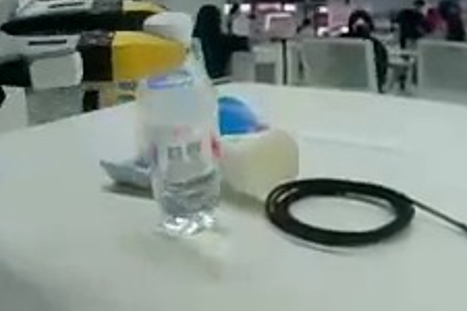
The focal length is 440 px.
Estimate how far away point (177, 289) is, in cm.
29.4
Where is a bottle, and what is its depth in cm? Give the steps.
Pixel: (179, 106)
Opposite edges: (147, 150), (217, 140)
Size in the image = √((217 - 147)² + (150 - 140)²) = 71 px
Actual size ≈ 5.2 cm
Distance = focal length × actual size / size in the image = 440 × 5.2 / 71 = 32.2 cm
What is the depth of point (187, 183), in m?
0.325
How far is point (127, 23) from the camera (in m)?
0.285
